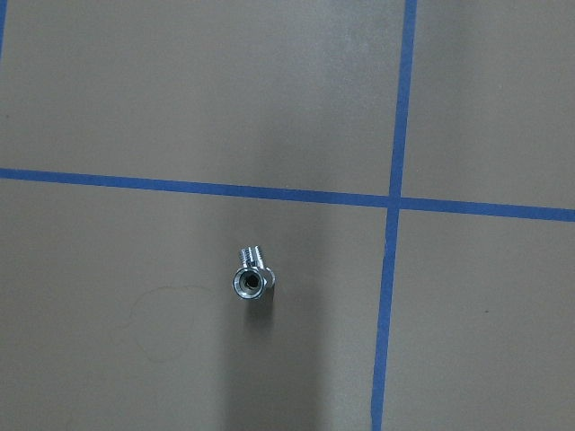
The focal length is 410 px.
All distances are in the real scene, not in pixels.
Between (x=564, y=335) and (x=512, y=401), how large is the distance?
6.8 cm

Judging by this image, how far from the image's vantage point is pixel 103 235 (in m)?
0.391

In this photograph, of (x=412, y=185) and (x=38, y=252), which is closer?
(x=412, y=185)

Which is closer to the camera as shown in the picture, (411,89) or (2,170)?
(411,89)

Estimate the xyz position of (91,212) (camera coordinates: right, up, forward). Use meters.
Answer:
(-0.187, 0.002, 0.394)

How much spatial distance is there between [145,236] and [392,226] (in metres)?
0.224

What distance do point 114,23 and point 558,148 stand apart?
1.348ft

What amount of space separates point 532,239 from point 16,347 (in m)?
0.479

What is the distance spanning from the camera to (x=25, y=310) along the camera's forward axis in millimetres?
400

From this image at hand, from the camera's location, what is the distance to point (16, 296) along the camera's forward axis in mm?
402

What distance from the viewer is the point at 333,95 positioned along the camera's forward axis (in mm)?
363

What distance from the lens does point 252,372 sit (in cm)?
36.6

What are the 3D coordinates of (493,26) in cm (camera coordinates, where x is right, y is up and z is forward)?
(17.2, 15.7, 34.5)

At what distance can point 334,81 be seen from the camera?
0.363 m

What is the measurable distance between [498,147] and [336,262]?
0.164 m

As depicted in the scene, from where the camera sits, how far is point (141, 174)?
38.7cm

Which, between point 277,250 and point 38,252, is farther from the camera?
point 38,252

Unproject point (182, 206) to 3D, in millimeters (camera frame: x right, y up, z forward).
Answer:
(-96, 7, 380)

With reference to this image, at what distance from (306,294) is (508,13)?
292mm

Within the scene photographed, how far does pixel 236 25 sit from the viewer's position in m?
0.378

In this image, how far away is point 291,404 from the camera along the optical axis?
360 millimetres
